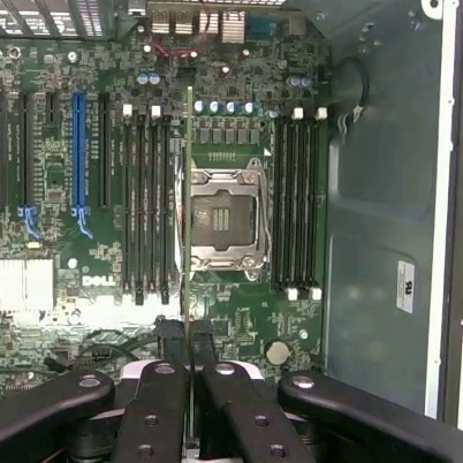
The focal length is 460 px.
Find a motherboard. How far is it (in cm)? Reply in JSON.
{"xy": [93, 164], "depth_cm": 36.6}
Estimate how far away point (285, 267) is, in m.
0.381
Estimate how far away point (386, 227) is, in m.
0.298
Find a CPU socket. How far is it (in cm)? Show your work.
Location: (229, 232)
Edge pixels: (229, 169), (229, 270)
Span in pixels = 270 - 169 = 101 px
Real span ≈ 8.3 cm
Distance = focal length × real span / span in pixels = 460 × 8.3 / 101 = 37.8 cm
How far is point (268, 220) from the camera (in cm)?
38.0
